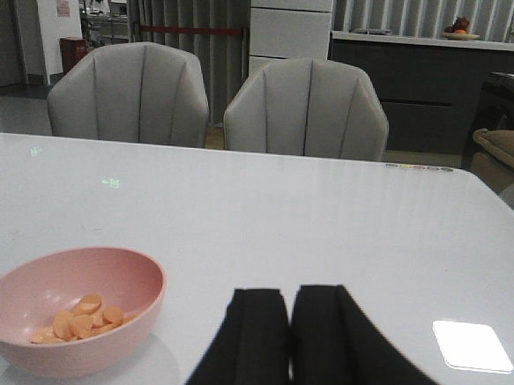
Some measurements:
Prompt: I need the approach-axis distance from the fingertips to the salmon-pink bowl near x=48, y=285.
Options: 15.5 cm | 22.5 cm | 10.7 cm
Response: 22.5 cm

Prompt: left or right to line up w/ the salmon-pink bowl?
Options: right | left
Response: left

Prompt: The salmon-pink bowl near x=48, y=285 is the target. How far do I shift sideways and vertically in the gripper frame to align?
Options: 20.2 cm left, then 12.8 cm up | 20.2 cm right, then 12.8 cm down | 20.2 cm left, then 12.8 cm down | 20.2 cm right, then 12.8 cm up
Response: 20.2 cm left, then 12.8 cm down

